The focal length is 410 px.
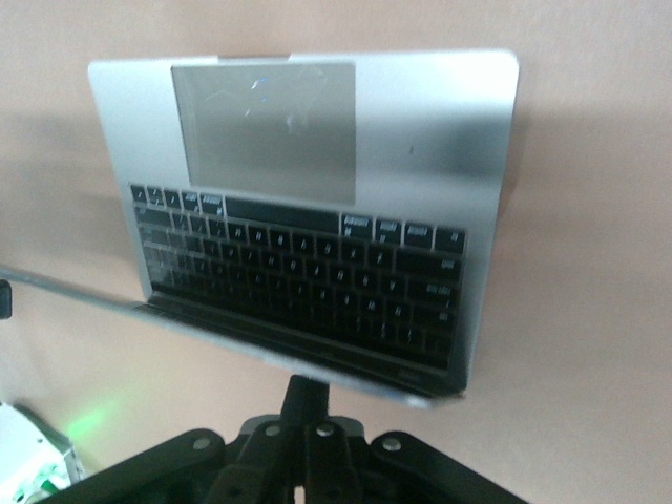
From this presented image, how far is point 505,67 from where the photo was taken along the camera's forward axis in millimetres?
193

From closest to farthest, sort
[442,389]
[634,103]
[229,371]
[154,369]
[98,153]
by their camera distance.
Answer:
[634,103] → [442,389] → [98,153] → [229,371] → [154,369]

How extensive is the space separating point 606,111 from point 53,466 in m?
0.871

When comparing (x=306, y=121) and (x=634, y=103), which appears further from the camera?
(x=306, y=121)

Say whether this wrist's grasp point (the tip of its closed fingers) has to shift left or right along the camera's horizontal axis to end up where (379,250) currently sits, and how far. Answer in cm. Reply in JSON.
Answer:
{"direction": "right", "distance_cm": 3.7}

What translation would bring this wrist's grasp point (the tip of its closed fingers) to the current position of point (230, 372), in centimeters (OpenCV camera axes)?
(-9.3, 5.4, 22.4)

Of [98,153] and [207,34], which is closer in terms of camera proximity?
[207,34]

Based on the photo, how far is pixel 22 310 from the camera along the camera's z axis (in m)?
0.522

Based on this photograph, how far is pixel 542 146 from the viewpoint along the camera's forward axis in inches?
8.14

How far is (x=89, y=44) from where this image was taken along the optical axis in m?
0.304

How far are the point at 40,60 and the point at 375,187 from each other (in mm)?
307

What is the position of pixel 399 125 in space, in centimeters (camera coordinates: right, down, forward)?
(3.4, -7.1, 22.4)

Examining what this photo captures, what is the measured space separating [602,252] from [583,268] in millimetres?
13

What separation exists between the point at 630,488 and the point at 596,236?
177 mm

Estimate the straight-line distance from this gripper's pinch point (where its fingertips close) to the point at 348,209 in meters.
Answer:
0.129

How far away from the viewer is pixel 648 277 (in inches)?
8.26

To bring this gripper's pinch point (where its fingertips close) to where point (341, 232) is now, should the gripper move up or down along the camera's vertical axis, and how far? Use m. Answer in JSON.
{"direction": "up", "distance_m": 0.073}

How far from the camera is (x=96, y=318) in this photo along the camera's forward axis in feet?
1.488

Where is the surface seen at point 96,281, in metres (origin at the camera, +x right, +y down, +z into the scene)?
(-0.255, 0.030, 0.423)

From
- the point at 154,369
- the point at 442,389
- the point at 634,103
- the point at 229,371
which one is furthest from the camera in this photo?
the point at 154,369

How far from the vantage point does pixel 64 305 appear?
0.471 m

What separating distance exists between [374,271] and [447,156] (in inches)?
3.43

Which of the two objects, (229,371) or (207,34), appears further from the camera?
(229,371)

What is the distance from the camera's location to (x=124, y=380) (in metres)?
0.482

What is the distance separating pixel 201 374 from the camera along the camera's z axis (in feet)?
1.345

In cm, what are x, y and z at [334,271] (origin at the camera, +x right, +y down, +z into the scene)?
(-0.3, 1.2, 28.0)

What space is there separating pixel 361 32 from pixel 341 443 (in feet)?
0.675
